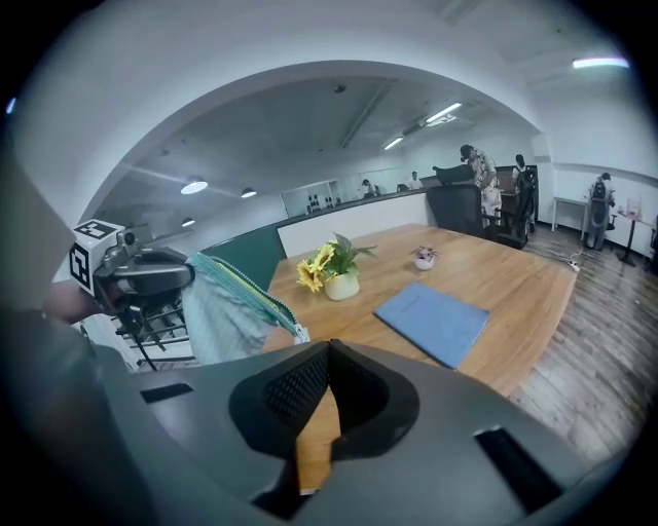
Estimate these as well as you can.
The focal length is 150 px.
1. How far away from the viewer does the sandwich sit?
I can't tell, because I don't see any sandwich.
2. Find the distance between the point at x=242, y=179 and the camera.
That's 374.1 cm.
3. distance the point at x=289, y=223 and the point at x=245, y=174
My estimate is 417.6 cm.
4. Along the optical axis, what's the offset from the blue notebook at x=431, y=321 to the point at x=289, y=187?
405.5 cm behind.
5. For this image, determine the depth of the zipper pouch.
Close to 16.7 cm.
